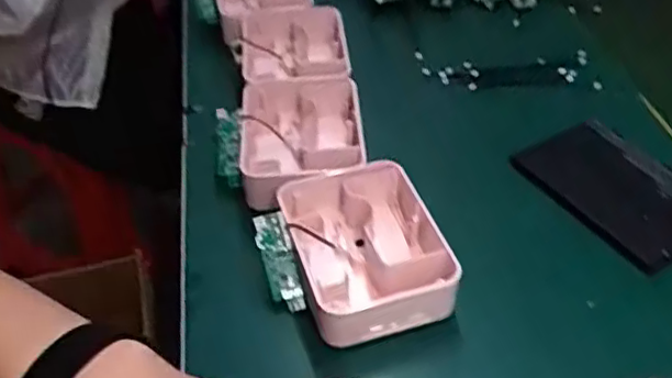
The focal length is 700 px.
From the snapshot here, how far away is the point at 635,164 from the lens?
562mm

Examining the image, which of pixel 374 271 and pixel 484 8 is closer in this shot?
pixel 374 271

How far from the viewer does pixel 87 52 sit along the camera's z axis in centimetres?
88.3

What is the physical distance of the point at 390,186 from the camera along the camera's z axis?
1.723 ft

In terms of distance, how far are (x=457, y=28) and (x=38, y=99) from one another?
59.1 cm

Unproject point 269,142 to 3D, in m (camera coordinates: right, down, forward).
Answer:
(-0.058, -0.041, 0.612)

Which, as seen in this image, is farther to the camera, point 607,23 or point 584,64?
point 607,23

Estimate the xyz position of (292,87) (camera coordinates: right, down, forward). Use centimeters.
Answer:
(-3.8, -8.9, 61.2)

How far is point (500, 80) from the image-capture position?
2.219 feet

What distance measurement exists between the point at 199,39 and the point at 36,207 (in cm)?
64.8

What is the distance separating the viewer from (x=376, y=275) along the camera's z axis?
47.1cm

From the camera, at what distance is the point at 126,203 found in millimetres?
1174

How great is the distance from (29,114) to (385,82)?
55.4cm

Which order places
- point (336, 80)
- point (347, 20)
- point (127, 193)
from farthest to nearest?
point (127, 193) > point (347, 20) > point (336, 80)

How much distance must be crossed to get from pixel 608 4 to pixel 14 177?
3.336 ft

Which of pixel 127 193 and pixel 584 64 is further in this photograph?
pixel 127 193

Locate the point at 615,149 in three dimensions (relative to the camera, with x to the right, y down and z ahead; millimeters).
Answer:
(227, -32, 566)

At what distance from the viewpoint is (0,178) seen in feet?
4.14

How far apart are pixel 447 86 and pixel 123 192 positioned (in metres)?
0.65

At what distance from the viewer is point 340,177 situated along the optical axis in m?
0.52

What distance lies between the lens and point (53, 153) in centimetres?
110.4

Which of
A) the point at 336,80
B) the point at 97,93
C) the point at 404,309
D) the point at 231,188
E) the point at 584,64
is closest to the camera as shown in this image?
the point at 404,309

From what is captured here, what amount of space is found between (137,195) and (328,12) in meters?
0.56
